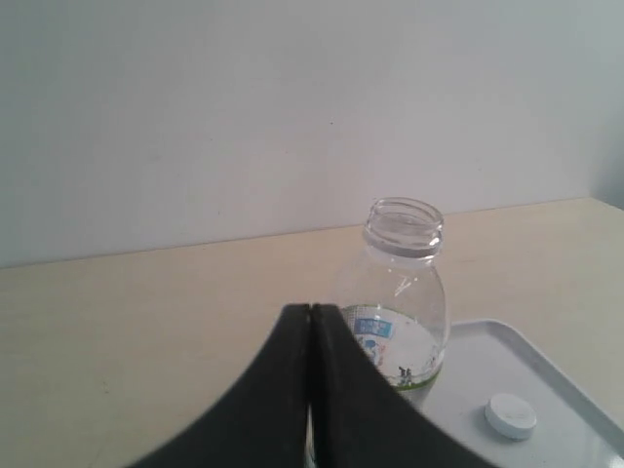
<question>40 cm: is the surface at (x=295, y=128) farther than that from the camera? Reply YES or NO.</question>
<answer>YES</answer>
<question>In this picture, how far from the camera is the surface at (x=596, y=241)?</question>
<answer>~79.1 cm</answer>
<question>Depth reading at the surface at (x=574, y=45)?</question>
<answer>~72.4 cm</answer>
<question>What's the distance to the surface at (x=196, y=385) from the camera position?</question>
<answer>~42.3 cm</answer>
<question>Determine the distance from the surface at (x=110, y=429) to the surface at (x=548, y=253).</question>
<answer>~63.0 cm</answer>
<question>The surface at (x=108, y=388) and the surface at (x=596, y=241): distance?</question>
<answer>~75.0 cm</answer>
